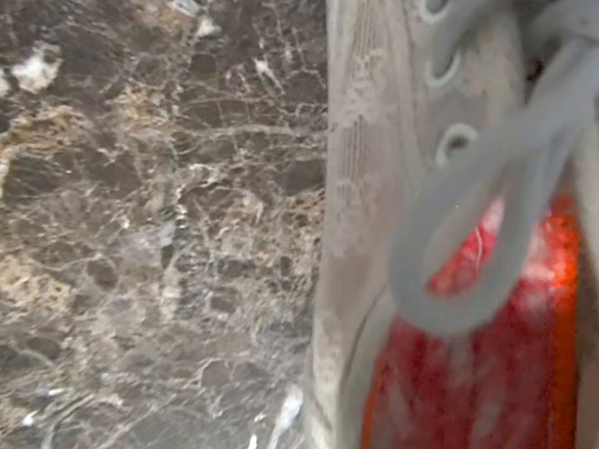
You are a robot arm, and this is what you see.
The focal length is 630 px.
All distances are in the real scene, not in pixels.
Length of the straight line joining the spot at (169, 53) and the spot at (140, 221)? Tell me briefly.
2.0 inches

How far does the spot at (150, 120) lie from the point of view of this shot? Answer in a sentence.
That's 7.8 inches.

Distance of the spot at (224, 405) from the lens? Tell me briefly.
8.0 inches, roughly.

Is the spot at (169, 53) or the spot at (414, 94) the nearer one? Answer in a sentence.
The spot at (414, 94) is closer to the camera.

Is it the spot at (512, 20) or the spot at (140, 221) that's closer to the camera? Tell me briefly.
the spot at (512, 20)

